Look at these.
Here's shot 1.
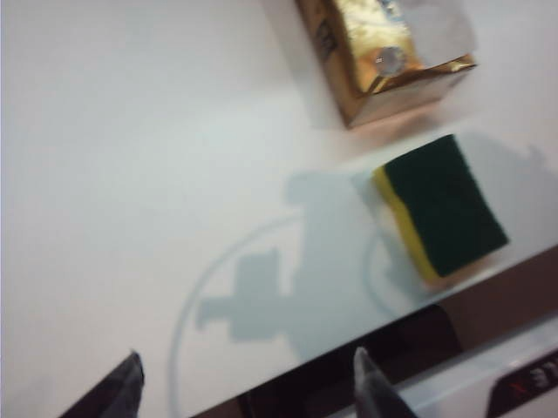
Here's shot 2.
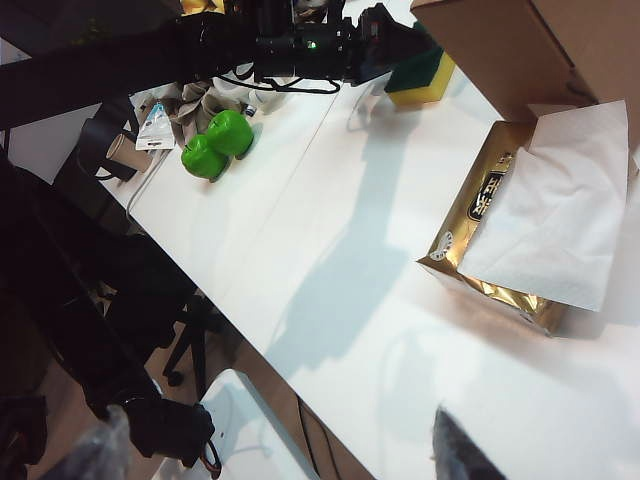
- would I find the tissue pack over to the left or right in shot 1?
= right
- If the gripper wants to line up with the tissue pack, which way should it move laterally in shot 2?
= right
